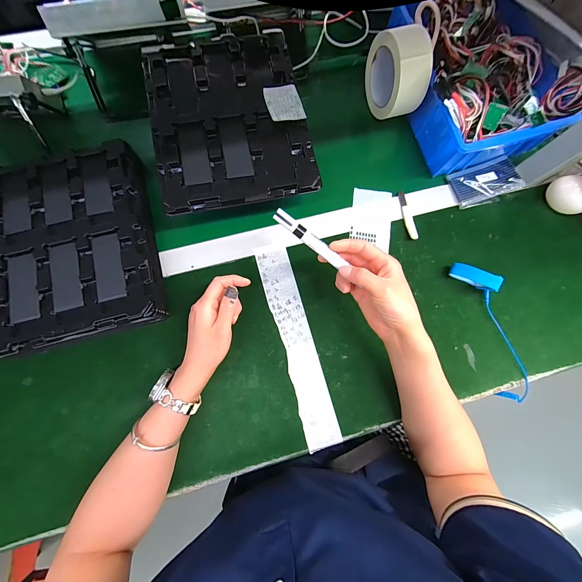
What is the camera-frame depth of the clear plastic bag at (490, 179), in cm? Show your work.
Edges: (452, 193), (516, 171)
Actual span across the view ≈ 11.5 cm
Span in pixels = sqrt((516 - 452)^2 + (193 - 171)^2) = 68 px
Focal length ≈ 270 px
Depth = focal length * actual span / span in pixels = 270 * 11.5 / 68 = 45.7 cm
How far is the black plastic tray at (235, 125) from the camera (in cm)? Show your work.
Edges: (224, 35), (252, 203)
Actual span across the view ≈ 24.7 cm
Span in pixels = sqrt((252 - 224)^2 + (203 - 35)^2) = 170 px
Depth = focal length * actual span / span in pixels = 270 * 24.7 / 170 = 39.2 cm
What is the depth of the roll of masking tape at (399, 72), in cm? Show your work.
Edges: (398, 26), (398, 116)
Actual span across the view ≈ 14.2 cm
Span in pixels = 116 - 26 = 90 px
Depth = focal length * actual span / span in pixels = 270 * 14.2 / 90 = 42.6 cm
